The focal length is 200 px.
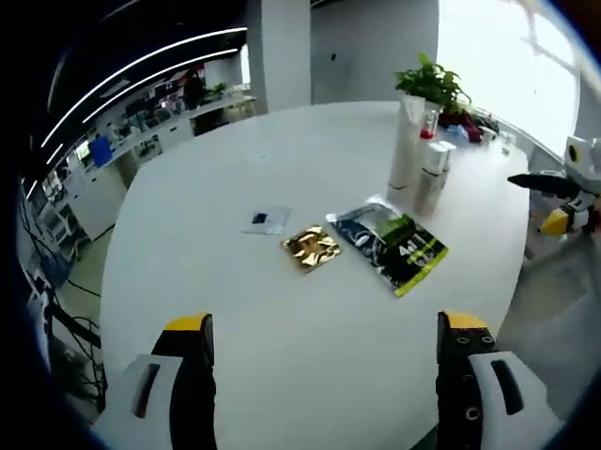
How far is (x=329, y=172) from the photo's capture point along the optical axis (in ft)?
1.345

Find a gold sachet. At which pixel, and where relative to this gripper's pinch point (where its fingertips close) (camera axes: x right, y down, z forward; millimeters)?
[313,247], offset (-7, -29, 143)

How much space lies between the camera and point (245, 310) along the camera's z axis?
20.4cm

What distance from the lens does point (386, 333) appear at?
0.183m

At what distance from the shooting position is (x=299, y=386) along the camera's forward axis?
146mm

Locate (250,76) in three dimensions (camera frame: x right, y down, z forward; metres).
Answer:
(-1.003, -2.201, 2.054)

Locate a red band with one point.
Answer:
[428, 133]

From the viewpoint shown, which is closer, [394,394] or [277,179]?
[394,394]

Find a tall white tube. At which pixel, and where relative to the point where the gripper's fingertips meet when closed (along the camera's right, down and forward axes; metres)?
(406, 142), offset (0.127, -0.180, 0.125)

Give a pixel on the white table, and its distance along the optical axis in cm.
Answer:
[235,301], 21.2 cm

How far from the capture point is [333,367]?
161mm

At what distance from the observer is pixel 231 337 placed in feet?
0.591

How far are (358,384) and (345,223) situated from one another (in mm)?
217

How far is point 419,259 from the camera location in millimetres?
245

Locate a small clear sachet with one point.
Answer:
[266,221]

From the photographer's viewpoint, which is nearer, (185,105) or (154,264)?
(154,264)

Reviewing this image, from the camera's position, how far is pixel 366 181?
382 millimetres

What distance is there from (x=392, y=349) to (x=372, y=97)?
295.5 centimetres

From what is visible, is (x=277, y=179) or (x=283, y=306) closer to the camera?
(x=283, y=306)

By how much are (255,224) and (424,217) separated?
28.0cm

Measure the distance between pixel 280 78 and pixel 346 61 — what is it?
3.375 ft

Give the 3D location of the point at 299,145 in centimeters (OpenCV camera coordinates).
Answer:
(-6.1, -24.2, 52.7)

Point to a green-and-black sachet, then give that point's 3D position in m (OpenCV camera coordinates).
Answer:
[396,246], at (0.105, 0.021, 0.260)
